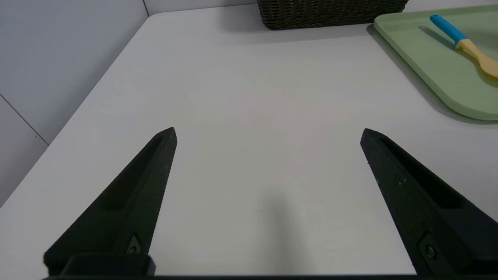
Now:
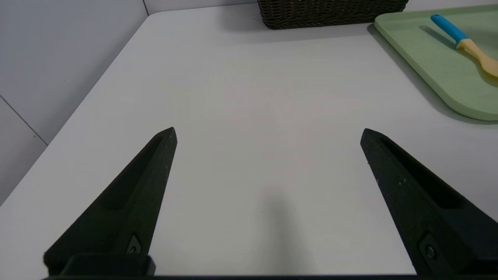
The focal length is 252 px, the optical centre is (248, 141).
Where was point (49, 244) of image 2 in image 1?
[49, 244]
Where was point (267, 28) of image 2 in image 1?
[267, 28]
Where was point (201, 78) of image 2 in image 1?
[201, 78]
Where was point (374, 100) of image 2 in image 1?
[374, 100]
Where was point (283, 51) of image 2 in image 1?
[282, 52]
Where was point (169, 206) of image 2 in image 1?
[170, 205]
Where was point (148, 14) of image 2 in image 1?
[148, 15]
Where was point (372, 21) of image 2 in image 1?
[371, 21]
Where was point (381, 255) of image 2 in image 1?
[379, 254]
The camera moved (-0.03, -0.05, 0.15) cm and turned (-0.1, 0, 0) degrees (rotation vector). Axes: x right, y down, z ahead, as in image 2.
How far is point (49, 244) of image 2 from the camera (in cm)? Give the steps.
Same point in image 1: (49, 244)
Lens distortion: small
Without the rotation = (49, 244) rotated by (0.1, 0, 0) degrees = (49, 243)
Disparity in y = 243 - 244 = -1 px, too small to triangulate
Depth by eye: about 19.2 cm
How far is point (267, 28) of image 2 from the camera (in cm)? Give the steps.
Same point in image 1: (267, 28)
Lens distortion: small
Without the rotation = (267, 28) rotated by (0.1, 0, 0) degrees = (267, 27)
Disparity in y = 27 - 28 = -1 px, too small to triangulate
Depth by eye: about 44.5 cm
